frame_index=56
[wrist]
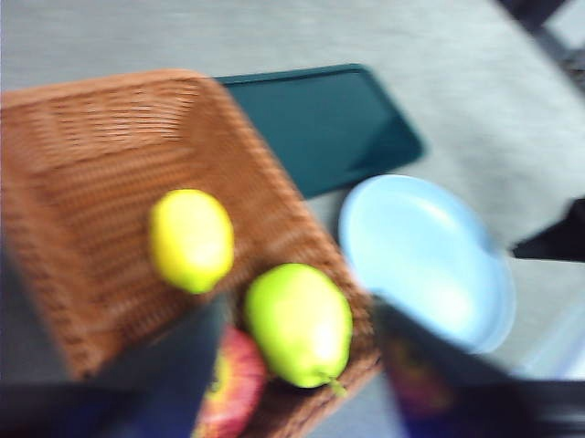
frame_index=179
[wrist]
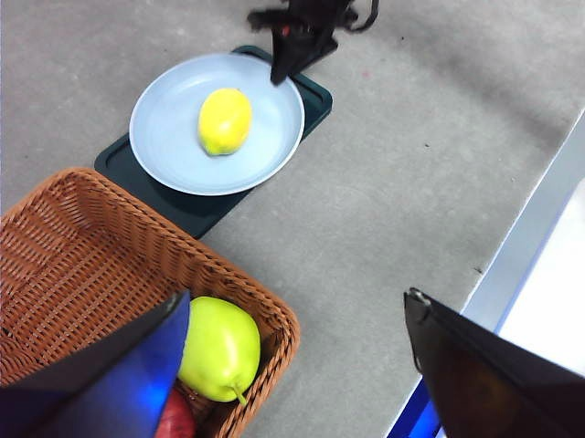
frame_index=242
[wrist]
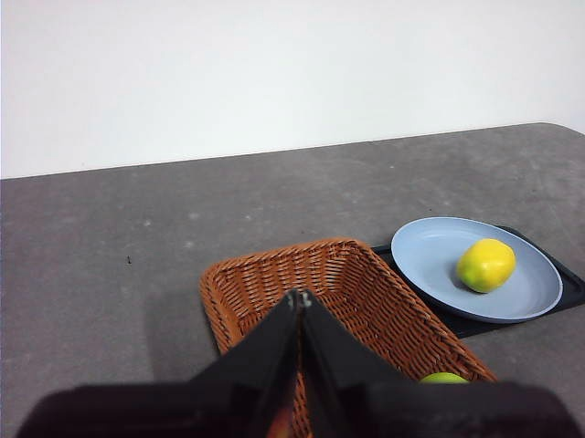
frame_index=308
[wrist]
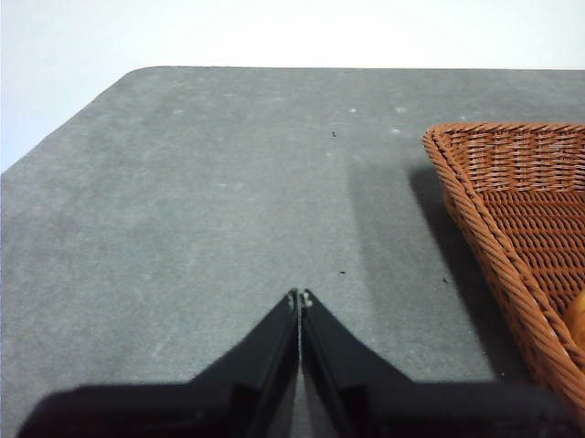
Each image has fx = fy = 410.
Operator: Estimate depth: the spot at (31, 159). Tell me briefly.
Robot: I'd say 44.4 cm.
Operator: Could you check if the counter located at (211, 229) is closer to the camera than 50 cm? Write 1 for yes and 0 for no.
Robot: 1
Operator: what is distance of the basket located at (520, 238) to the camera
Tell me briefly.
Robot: The basket located at (520, 238) sits about 31.8 cm away.
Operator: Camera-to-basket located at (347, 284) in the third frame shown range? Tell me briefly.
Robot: Roughly 47.7 cm.
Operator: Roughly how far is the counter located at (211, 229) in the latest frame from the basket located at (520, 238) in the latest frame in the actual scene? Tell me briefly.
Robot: 24.4 cm or so.
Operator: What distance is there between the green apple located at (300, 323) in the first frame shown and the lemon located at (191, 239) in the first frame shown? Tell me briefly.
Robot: approx 9.5 cm
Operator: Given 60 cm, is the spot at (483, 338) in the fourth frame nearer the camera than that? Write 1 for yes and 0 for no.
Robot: 1
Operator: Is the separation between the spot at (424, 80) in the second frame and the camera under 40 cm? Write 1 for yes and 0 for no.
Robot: 0
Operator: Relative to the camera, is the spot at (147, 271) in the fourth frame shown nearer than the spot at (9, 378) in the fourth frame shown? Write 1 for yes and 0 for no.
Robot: 0
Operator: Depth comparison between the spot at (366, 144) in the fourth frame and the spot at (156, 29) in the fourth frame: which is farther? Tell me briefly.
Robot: I think the spot at (156, 29) in the fourth frame.
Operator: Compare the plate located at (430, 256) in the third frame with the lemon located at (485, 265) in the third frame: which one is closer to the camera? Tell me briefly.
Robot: The lemon is the nearer one.
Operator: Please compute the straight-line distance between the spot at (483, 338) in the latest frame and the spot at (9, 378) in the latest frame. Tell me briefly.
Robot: approx 27.8 cm
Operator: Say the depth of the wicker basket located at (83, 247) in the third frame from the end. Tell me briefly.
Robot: Close to 43.0 cm.
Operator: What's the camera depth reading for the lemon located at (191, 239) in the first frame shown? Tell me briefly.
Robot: It's roughly 29.0 cm from the lens.
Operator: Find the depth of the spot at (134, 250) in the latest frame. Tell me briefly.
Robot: That's 32.2 cm.
